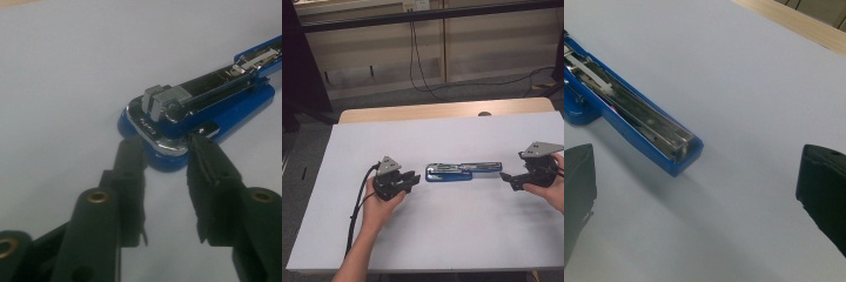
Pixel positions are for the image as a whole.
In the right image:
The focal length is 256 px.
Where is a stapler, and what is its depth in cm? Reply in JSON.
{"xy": [602, 95], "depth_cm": 16.2}
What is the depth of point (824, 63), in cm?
26.0
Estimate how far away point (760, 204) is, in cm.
16.0
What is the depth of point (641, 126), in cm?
14.5
